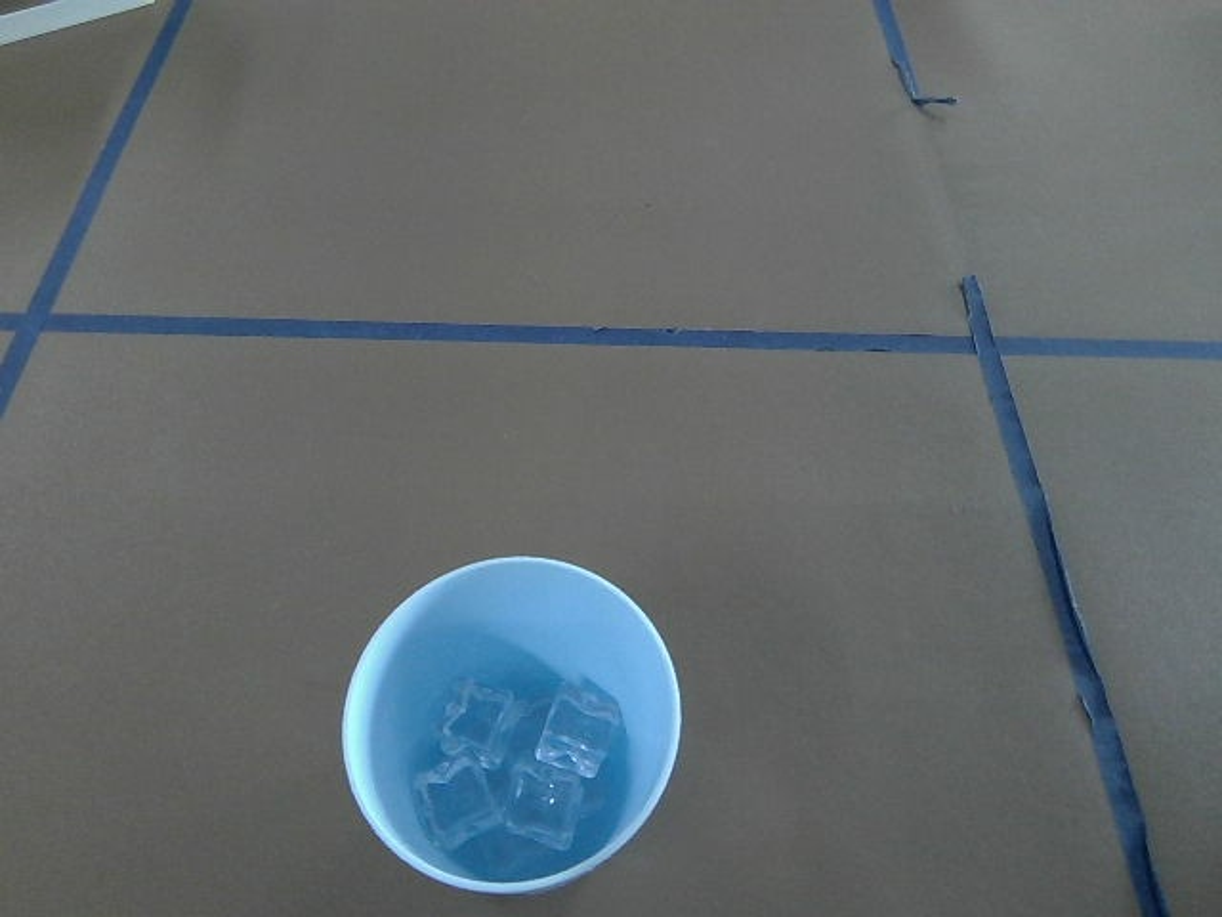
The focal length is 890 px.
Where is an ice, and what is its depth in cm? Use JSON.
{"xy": [583, 717], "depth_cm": 25.4}
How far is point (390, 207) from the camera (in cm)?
41.4
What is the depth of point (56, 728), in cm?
28.0
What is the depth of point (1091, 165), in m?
0.448
